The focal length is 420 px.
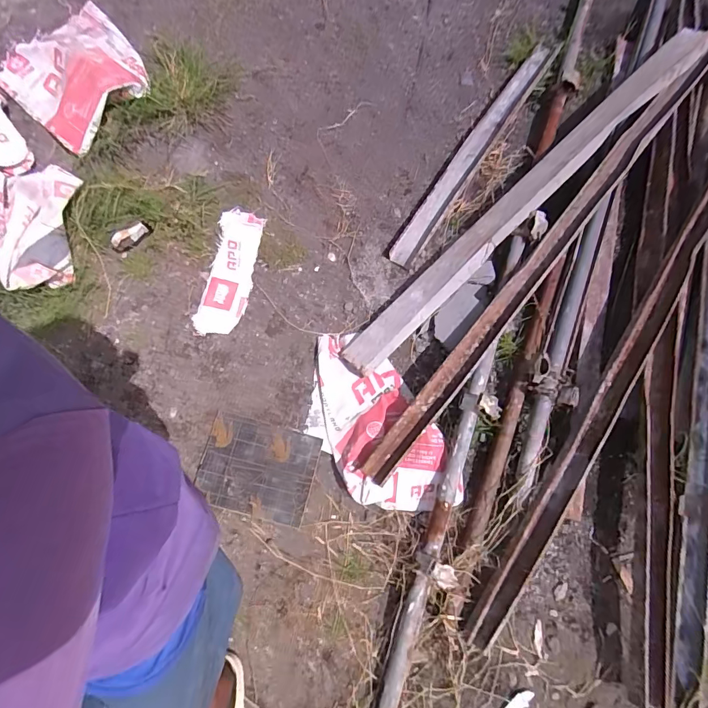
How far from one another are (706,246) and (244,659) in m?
1.765

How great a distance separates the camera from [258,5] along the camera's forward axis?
157.3 cm

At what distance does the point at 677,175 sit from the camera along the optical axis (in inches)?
54.23

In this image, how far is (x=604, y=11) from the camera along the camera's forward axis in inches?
68.99

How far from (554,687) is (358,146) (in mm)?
1686

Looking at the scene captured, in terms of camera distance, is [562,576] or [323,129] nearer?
[562,576]

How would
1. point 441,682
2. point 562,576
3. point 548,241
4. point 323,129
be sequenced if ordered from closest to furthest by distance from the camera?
1. point 441,682
2. point 562,576
3. point 548,241
4. point 323,129

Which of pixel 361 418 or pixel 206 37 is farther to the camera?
pixel 206 37

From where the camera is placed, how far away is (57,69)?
1397 millimetres

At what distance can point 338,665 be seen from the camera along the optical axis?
1.066m

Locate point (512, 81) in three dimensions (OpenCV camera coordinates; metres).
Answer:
(0.556, -0.958, 1.486)

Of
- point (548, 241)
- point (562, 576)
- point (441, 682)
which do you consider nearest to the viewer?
point (441, 682)

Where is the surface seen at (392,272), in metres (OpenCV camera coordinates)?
(0.123, -0.262, 1.356)

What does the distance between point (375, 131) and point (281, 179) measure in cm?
37.2

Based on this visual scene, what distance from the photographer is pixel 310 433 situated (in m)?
1.220

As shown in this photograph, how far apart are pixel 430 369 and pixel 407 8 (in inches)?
52.36

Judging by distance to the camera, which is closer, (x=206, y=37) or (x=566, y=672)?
(x=566, y=672)

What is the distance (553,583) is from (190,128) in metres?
1.797

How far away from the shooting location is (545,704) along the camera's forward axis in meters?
1.079

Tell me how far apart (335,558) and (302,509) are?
0.509 ft

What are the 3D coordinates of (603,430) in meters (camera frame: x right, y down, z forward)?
(0.695, 0.214, 1.178)

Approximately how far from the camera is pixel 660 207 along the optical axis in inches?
54.92

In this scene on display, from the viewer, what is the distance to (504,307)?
126.6 cm
